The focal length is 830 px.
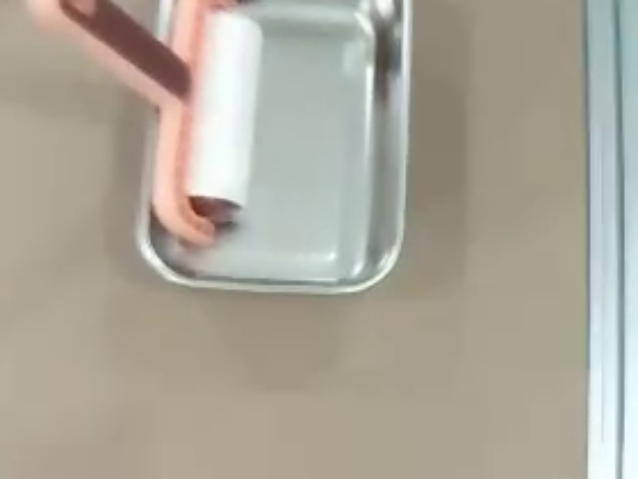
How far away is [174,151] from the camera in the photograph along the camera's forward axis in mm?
395

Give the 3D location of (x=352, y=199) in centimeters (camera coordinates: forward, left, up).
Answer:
(45.7, -1.8, 2.2)

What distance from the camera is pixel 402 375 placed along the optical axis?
0.440m

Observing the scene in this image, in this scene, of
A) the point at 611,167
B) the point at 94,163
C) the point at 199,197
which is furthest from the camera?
the point at 611,167

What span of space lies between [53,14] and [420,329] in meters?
0.252

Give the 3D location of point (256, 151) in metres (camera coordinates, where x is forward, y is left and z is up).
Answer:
(0.460, 0.035, 0.049)

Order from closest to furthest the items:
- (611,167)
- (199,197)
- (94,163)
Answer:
(199,197) → (94,163) → (611,167)

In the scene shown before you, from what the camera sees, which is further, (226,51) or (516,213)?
(516,213)

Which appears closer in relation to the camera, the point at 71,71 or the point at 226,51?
the point at 226,51

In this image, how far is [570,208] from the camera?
0.467 m

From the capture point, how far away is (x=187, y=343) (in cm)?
43.6

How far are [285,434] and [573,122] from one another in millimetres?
248

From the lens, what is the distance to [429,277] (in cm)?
45.3

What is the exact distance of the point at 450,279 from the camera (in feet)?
1.487

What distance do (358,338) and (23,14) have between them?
27.8cm

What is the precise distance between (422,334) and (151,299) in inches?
5.83

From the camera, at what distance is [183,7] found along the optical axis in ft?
1.350

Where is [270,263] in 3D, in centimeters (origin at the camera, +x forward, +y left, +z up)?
(44.7, 2.7, -1.2)

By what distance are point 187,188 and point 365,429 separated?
157mm

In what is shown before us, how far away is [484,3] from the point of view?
490 mm

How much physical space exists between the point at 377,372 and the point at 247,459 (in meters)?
0.084

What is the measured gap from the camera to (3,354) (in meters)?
0.428
